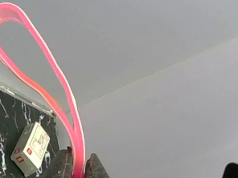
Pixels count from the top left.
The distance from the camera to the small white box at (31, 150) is 609mm.
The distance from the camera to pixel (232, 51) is 777mm.
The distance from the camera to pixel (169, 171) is 718mm.
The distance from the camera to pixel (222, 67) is 770mm.
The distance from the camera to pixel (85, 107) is 879mm.
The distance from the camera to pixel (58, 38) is 646mm.
